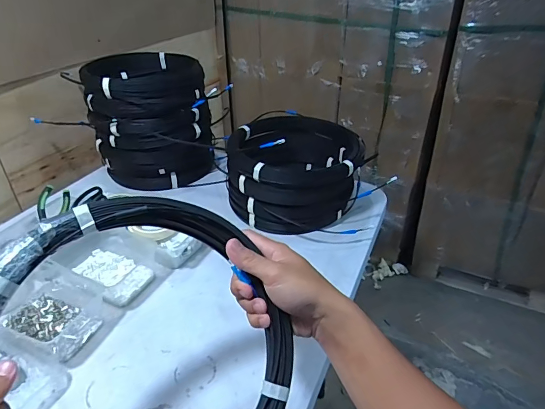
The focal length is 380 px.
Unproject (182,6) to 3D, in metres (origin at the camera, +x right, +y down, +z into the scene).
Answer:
(-0.326, -0.718, 1.391)

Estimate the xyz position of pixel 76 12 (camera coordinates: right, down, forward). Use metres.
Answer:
(-0.514, -0.503, 1.008)

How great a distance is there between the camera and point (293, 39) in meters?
1.422

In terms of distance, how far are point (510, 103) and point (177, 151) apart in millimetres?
999

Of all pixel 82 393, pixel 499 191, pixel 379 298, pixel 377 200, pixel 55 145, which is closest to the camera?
pixel 82 393

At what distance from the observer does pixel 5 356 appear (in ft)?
1.835

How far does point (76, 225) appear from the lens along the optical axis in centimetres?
35.0

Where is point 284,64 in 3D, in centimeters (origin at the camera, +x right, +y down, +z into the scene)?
(4.8, -54.0, 148.4)

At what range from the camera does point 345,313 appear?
0.379 metres

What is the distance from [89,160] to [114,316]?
65.9 cm

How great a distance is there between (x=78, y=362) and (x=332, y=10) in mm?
1254

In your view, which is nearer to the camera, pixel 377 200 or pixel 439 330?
pixel 377 200

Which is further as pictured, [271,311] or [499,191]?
[499,191]

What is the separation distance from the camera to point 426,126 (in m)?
1.356

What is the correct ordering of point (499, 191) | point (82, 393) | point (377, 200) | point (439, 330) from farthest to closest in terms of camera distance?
point (439, 330)
point (499, 191)
point (377, 200)
point (82, 393)

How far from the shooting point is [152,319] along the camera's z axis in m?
0.629

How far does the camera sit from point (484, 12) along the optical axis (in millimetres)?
1121

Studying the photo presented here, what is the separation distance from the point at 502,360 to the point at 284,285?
1.298 metres

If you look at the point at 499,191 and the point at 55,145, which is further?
the point at 499,191

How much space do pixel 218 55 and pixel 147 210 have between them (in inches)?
54.09

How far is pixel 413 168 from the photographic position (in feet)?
4.753

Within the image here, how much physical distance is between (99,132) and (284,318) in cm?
70.2

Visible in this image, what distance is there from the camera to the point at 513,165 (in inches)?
49.60
